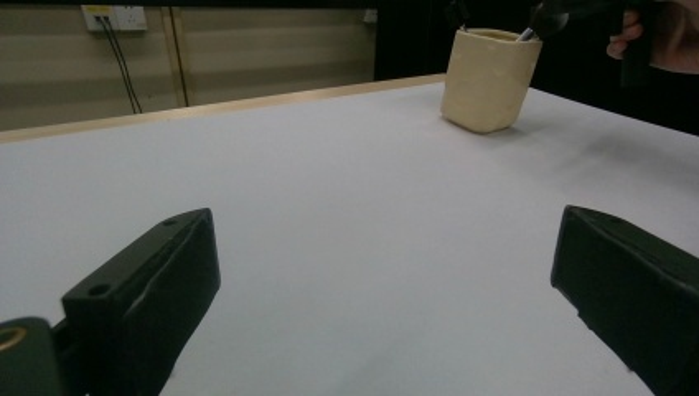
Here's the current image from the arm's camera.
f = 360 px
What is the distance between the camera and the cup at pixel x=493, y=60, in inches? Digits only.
15.5
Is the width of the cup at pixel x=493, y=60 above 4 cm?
yes
